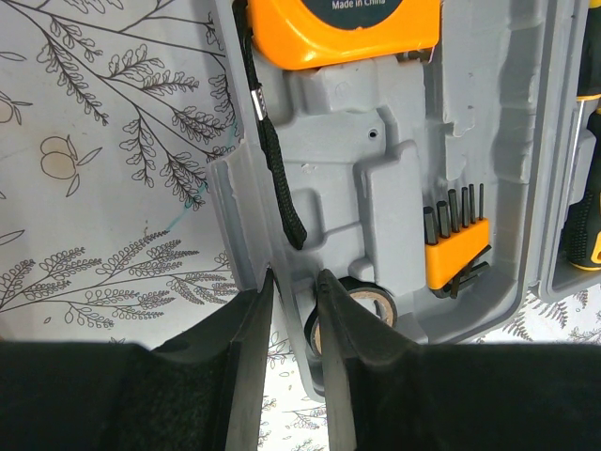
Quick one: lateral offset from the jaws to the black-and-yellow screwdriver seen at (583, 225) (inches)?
I'd say 5.8 in to the right.
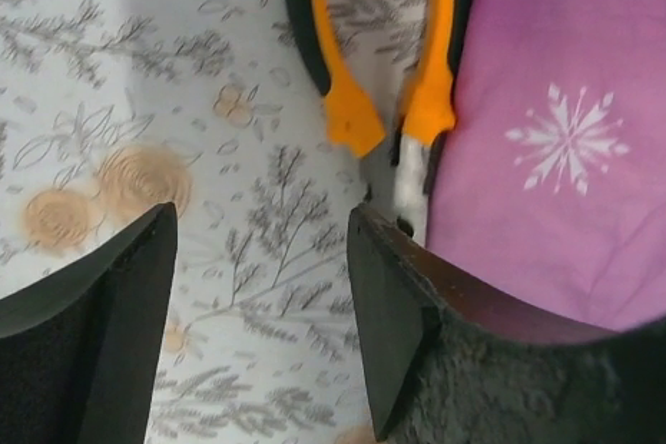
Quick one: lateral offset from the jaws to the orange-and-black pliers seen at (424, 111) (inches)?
I'd say 2.4 in to the right.
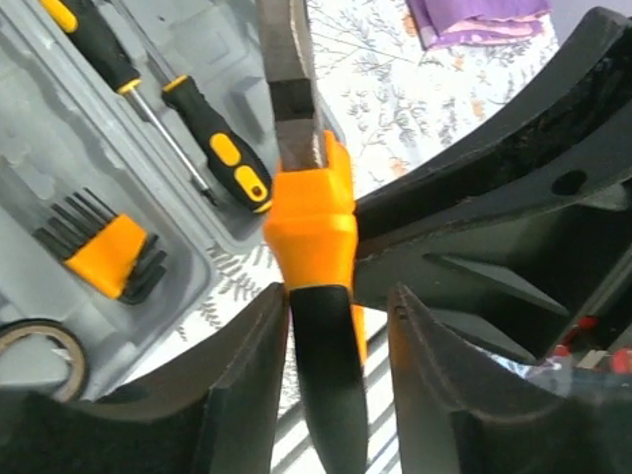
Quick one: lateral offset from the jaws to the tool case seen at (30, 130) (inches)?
I'd say 5.5 in to the left.
